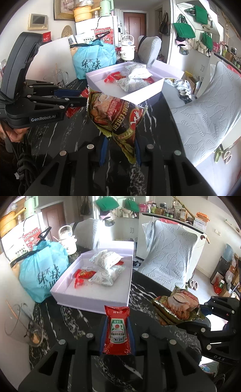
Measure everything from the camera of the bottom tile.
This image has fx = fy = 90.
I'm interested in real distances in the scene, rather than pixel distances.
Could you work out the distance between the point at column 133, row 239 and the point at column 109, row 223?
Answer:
roughly 67.5 centimeters
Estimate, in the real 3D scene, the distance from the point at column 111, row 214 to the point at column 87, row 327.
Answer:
About 209.5 centimeters apart.
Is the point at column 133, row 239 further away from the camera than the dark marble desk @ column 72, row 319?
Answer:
Yep.
